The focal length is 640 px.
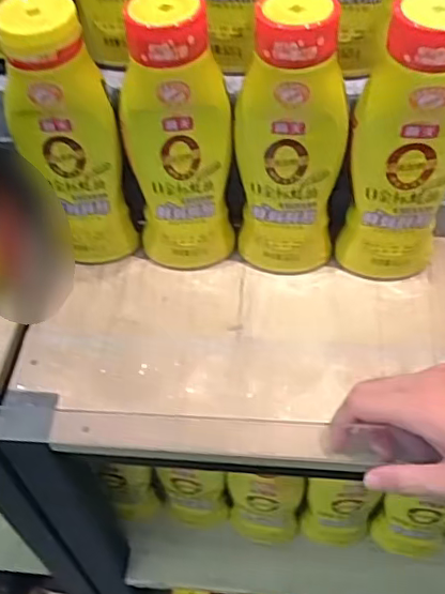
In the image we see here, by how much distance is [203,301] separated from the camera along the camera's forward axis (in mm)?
533

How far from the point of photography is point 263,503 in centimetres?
67.5

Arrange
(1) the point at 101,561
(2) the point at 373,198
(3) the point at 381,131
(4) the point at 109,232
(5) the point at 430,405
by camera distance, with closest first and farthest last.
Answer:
(5) the point at 430,405 → (3) the point at 381,131 → (2) the point at 373,198 → (4) the point at 109,232 → (1) the point at 101,561

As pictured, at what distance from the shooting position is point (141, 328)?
0.514m

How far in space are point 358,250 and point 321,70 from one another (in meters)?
0.166

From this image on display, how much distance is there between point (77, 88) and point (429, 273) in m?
0.314

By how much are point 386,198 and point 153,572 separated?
512 mm

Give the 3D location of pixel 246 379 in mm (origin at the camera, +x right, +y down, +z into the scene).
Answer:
(18, 62, 484)

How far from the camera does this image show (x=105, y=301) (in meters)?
0.541

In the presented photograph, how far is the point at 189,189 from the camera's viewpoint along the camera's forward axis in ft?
1.624

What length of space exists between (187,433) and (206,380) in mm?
50

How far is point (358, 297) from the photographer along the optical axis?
0.537 metres

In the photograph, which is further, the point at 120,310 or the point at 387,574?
the point at 387,574

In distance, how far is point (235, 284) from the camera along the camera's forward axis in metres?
0.545

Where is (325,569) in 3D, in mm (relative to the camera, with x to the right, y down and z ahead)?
(118, 313, 734)

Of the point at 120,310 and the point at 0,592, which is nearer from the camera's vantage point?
the point at 120,310

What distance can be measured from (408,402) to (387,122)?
0.185 m

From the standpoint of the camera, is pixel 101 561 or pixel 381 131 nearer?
pixel 381 131

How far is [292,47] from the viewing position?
0.392 metres

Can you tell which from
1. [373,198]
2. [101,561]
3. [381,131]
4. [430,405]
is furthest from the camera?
[101,561]

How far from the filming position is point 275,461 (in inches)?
18.00

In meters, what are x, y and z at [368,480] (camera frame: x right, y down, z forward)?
(0.095, 0.119, 0.420)

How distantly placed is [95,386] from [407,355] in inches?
9.41
